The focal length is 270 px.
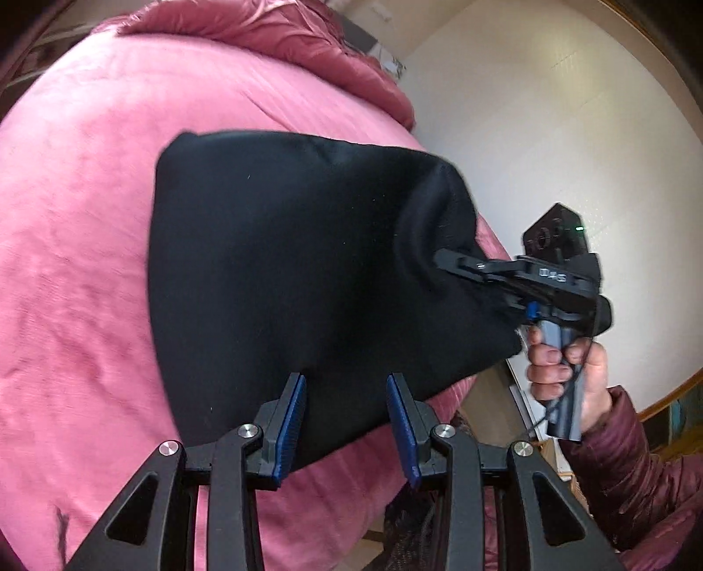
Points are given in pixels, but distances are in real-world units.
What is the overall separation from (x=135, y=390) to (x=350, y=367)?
14.4 cm

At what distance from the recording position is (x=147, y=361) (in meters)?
0.14

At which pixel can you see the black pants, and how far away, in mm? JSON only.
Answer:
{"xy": [281, 263], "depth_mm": 178}

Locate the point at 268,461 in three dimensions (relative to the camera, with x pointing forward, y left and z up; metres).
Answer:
(0.070, 0.023, -0.047)

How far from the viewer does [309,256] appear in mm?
183

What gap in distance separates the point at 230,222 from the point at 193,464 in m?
0.16

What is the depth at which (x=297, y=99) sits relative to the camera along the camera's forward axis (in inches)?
19.94

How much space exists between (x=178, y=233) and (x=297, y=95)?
0.59 meters

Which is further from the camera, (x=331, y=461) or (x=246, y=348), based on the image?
(x=331, y=461)

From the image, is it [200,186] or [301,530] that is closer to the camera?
[301,530]

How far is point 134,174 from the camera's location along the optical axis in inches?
7.07

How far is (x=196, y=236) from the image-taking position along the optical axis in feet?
0.57

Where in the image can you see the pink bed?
(79, 245)

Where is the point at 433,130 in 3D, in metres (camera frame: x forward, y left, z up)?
(1.778, -0.714, 1.422)

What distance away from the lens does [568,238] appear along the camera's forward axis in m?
0.15

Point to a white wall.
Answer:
(548,110)

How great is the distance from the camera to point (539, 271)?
0.408ft

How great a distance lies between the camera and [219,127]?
0.911 feet

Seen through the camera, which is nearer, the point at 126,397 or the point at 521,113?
the point at 126,397

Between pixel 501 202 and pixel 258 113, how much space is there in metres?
1.83
